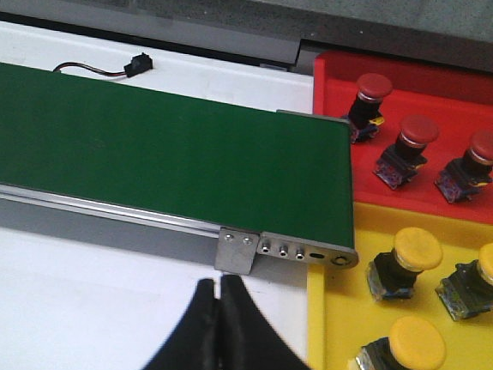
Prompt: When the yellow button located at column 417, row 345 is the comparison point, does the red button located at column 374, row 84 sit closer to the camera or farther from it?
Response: farther

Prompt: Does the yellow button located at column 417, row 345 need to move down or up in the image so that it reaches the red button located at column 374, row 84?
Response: up

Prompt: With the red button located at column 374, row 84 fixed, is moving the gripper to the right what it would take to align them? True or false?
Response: True.

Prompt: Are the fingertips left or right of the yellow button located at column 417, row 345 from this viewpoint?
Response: left

